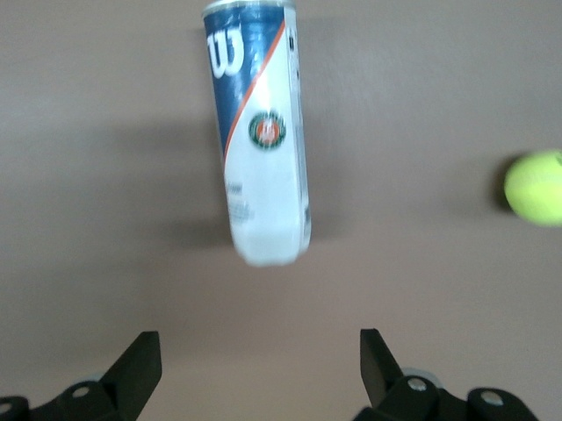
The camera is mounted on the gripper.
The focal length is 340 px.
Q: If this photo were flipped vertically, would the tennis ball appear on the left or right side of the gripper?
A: right
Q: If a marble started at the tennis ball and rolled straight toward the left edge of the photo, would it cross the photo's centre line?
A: yes
